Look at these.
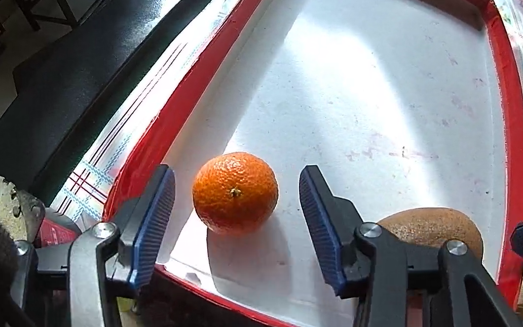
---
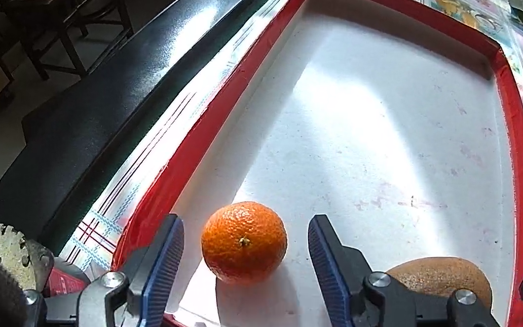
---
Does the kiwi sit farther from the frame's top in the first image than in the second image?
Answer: no
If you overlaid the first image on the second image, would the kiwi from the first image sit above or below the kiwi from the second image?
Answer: above
